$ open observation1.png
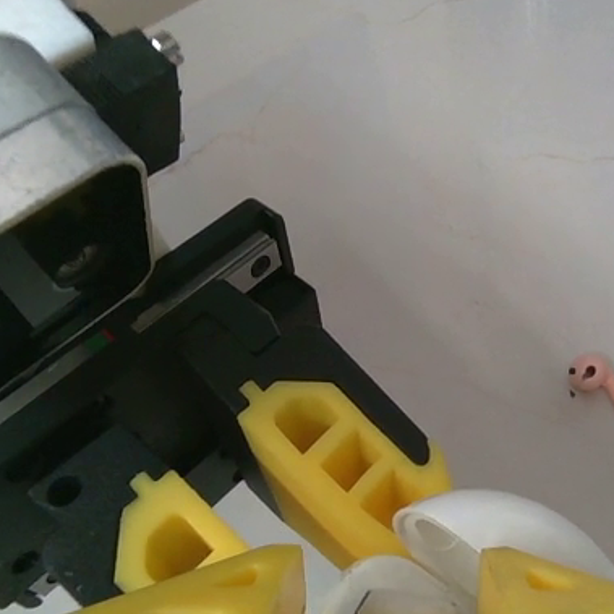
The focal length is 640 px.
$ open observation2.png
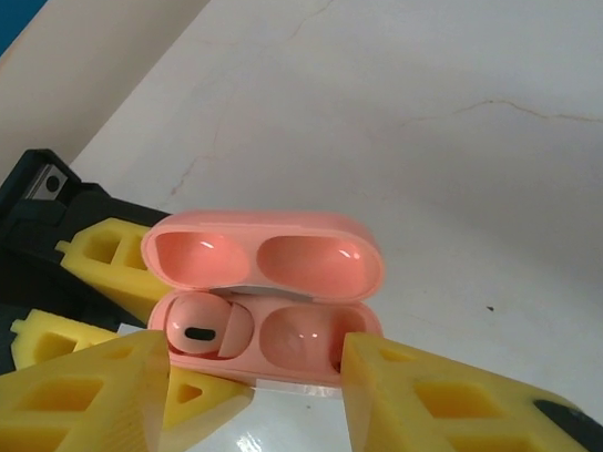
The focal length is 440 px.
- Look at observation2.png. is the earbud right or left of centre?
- left
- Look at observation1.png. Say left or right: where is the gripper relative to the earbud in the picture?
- left
